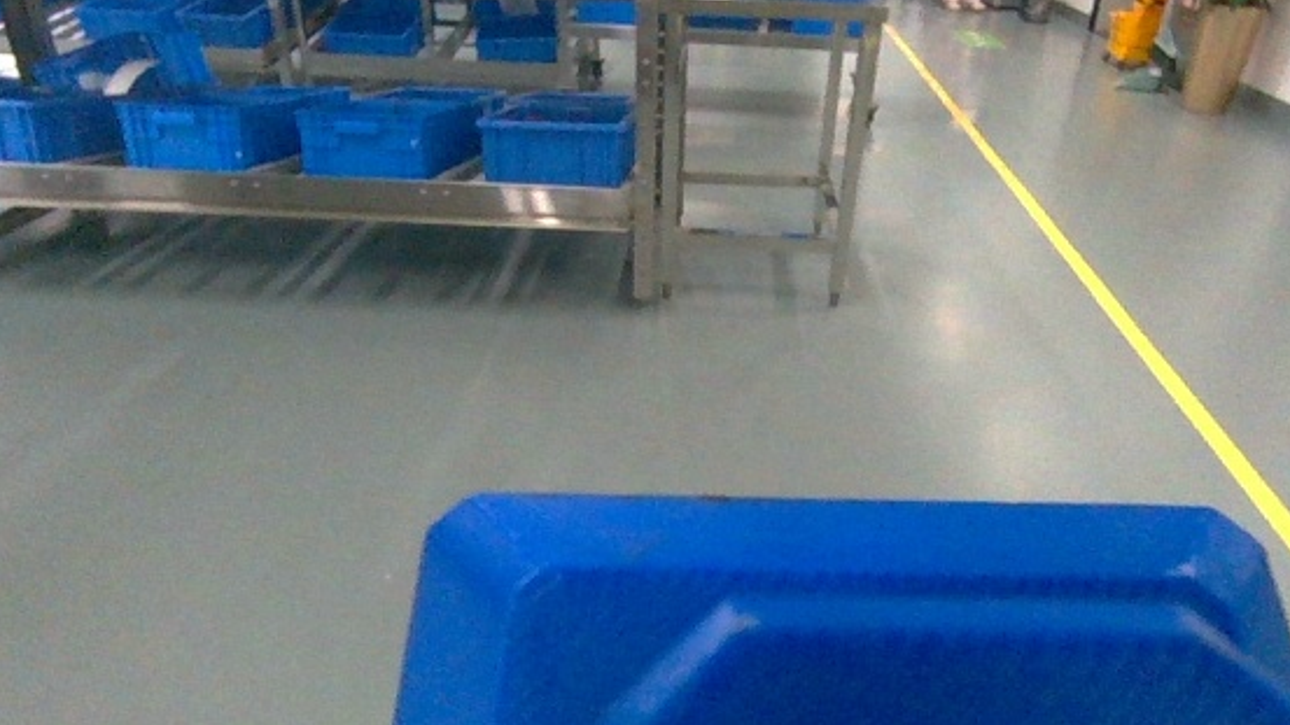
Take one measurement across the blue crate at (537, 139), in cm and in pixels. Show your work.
Actual span ≈ 35.6 cm
Edge pixels: (484, 139), (633, 139)
Apparent span = 633 - 484 = 149 px
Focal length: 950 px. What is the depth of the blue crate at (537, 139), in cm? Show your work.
Distance = focal length * actual span / apparent span = 950 * 35.6 / 149 = 227.0 cm
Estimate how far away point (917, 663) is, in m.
0.060
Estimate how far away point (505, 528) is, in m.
0.082
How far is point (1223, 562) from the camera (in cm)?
8.5
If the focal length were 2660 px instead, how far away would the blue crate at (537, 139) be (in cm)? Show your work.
Distance = focal length * actual span / apparent span = 2660 * 35.6 / 149 = 635.5 cm
